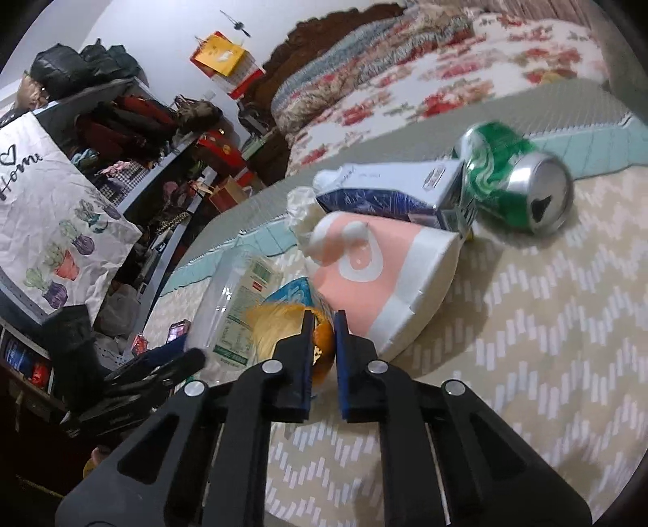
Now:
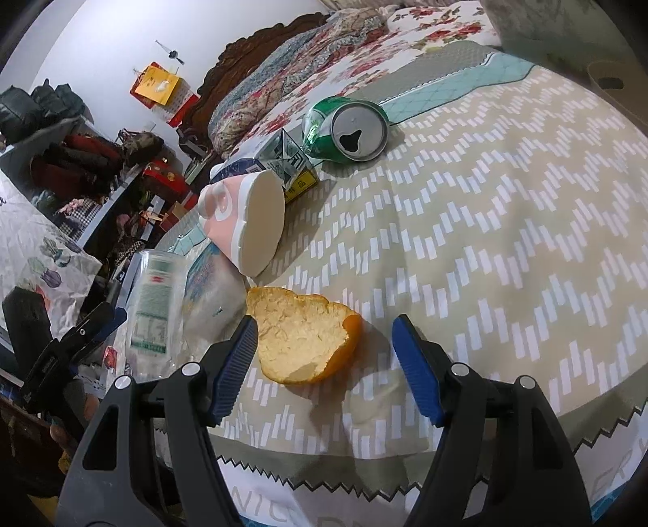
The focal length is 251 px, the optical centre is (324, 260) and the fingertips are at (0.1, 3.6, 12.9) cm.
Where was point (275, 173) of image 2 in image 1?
[453, 233]
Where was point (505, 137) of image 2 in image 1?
out of view
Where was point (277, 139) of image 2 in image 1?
[457, 181]
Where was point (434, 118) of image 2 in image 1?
[602, 194]
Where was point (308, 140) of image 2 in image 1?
[475, 183]
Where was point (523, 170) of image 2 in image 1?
out of view
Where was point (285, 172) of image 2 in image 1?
[458, 227]
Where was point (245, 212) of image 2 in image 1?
[418, 299]
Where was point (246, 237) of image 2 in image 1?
[405, 331]
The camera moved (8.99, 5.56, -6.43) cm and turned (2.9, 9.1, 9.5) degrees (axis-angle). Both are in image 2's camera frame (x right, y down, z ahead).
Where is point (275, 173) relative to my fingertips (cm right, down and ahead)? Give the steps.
Same point in image 1: (453, 233)
Lens distortion: too large to triangulate
Depth ≈ 20.3 cm
Right of the camera ≈ -4.2 cm
Down from the camera ≈ -7.5 cm
Offset = (right, down, depth) − fingertips = (-4.2, -7.5, 20.3) − (0.1, 3.6, 12.9) = (-4.3, -11.1, 7.4) cm
Between the fingers? no
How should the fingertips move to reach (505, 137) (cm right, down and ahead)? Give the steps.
Same point in image 1: out of view, so can't triangulate
Depth ≈ 13.5 cm
Right of the camera ≈ 13.7 cm
Down from the camera ≈ -9.3 cm
Offset = (right, down, depth) − fingertips = (13.7, -9.3, 13.5) − (0.1, 3.6, 12.9) = (13.6, -12.9, 0.6) cm
Between the fingers? no
